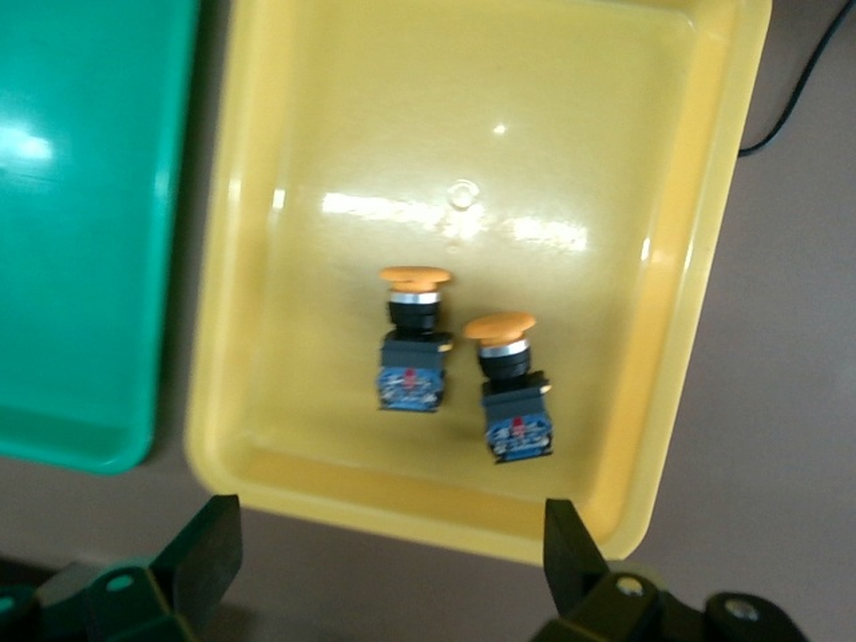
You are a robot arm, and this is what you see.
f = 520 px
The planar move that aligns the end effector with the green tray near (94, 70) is 187 mm to the left and 192 mm up.
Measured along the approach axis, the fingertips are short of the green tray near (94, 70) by 164 mm.
